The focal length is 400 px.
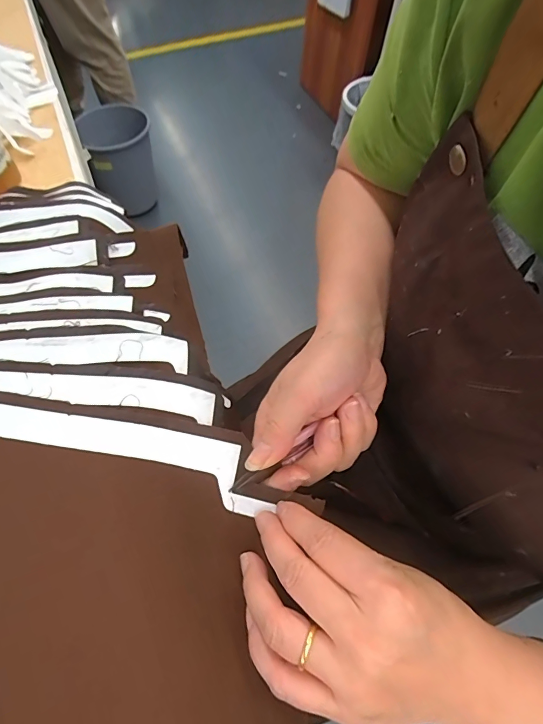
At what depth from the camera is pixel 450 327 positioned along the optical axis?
233mm

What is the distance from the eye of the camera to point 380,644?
0.529 ft

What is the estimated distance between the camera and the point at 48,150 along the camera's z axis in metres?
0.427

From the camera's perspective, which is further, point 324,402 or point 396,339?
point 396,339

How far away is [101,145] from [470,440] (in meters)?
1.398

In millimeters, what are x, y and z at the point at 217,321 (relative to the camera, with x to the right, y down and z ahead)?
(-333, -223, 2399)

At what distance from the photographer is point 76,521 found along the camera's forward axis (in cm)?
22.8

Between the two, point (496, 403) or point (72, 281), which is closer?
point (496, 403)

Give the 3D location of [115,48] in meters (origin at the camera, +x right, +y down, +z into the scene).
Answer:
(-0.509, -0.991, 1.360)

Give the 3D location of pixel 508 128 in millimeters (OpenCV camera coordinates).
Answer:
(107, -105, 209)

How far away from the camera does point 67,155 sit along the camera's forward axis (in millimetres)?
433

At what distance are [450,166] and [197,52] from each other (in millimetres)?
2504

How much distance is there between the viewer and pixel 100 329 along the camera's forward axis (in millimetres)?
287

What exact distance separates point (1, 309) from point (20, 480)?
0.455 feet

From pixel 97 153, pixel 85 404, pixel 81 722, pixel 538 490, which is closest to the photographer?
pixel 81 722

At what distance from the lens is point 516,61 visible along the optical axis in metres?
0.199

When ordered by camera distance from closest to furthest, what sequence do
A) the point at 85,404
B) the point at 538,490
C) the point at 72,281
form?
the point at 538,490, the point at 85,404, the point at 72,281

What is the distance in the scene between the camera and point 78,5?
1.332 metres

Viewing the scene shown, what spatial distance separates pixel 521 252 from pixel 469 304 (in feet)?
0.102

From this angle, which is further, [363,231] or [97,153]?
[97,153]

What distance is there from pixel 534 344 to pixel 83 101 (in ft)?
6.361

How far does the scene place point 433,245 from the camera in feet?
0.806

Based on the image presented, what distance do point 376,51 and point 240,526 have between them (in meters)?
1.806
